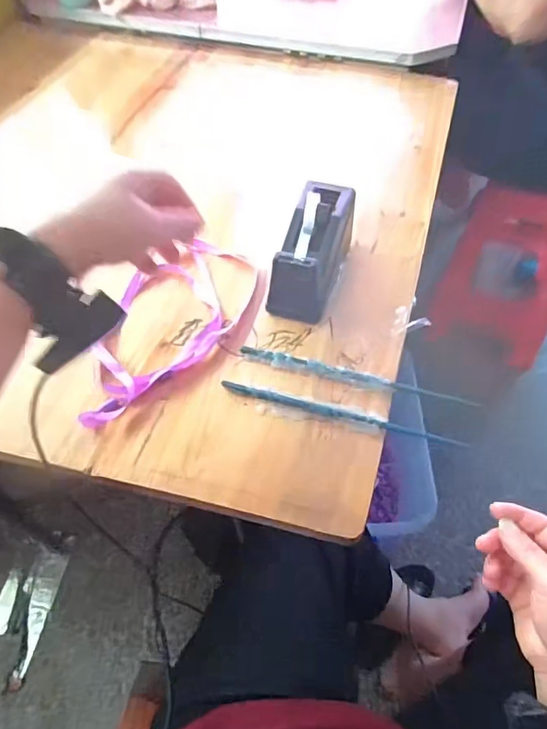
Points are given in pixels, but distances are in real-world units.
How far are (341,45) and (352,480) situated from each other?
3.006ft

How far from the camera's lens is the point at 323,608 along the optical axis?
0.56m

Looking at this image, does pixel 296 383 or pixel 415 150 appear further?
pixel 415 150

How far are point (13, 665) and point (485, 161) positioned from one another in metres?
1.51

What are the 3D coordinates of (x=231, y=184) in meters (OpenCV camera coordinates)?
(-0.054, -0.239, 0.740)

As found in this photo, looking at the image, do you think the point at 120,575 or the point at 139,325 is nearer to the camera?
the point at 139,325

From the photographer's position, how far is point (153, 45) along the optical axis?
3.390 feet

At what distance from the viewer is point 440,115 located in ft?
2.64

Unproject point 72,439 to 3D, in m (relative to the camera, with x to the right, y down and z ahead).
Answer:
(-0.176, 0.071, 0.434)

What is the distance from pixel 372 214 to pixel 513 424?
93.1 centimetres

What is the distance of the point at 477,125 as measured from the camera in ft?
3.83

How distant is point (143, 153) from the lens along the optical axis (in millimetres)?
819

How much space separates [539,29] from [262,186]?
568 millimetres

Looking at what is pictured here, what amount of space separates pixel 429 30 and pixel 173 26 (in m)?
0.47

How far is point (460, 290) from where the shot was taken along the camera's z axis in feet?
4.32

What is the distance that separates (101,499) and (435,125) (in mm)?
992

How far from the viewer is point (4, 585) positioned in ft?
3.39

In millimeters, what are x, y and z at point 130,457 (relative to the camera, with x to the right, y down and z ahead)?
(-122, 85, 419)

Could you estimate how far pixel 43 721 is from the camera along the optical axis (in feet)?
2.78

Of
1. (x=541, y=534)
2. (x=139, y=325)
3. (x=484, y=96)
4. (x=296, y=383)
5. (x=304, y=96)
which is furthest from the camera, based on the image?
(x=484, y=96)

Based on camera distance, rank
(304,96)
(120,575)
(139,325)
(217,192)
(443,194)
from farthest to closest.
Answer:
1. (443,194)
2. (120,575)
3. (304,96)
4. (217,192)
5. (139,325)

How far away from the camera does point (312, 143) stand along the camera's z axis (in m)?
0.80

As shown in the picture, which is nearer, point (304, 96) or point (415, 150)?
point (415, 150)
